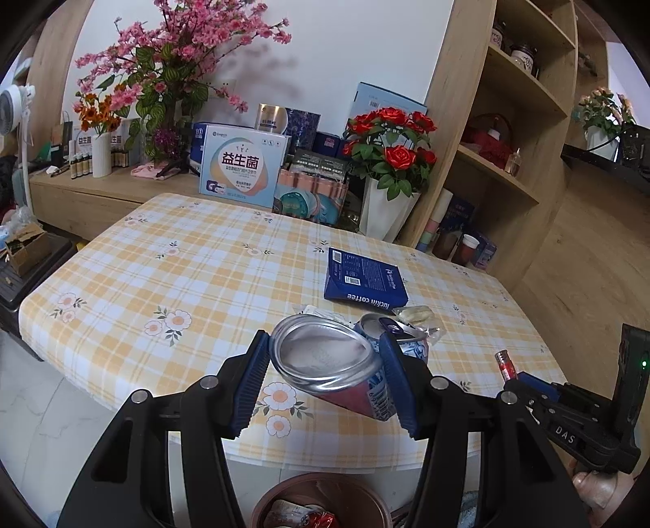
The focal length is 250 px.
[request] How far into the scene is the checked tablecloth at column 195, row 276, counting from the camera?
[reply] 38.3 centimetres
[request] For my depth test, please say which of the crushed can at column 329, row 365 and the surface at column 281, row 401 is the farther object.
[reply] the surface at column 281, row 401
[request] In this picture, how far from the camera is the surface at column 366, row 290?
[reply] 41.7 centimetres
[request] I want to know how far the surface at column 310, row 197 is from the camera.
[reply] 67.8 centimetres
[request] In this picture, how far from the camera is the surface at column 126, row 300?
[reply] 28.8 centimetres
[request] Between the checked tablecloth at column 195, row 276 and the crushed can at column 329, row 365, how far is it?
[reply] 35.0 centimetres
